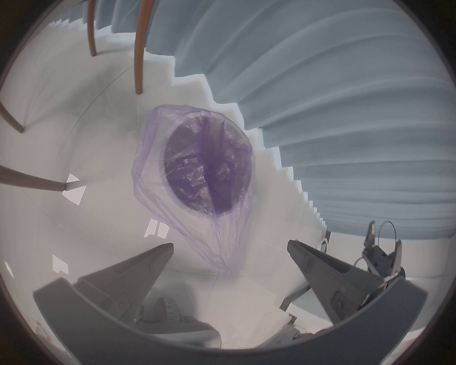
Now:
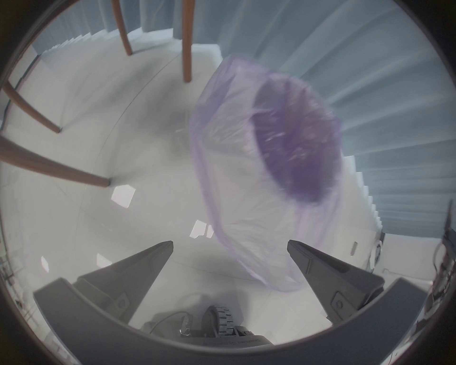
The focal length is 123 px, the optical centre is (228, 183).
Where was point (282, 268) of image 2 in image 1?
[224, 263]
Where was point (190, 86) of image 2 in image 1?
[142, 97]
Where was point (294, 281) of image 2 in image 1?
[237, 275]
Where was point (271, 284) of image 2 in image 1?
[215, 278]
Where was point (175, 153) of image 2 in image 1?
[125, 161]
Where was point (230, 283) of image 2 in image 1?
[176, 276]
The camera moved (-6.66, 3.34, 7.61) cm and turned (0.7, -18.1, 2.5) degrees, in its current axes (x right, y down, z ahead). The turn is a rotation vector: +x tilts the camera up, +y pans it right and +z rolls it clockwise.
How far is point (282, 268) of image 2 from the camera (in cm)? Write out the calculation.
In image 1: (224, 263)
Lens distortion: too large to triangulate
Depth by eye ~ 41.7 cm
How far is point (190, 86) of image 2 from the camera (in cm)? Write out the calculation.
In image 1: (142, 97)
Lens distortion: too large to triangulate
Depth by eye ~ 33.0 cm
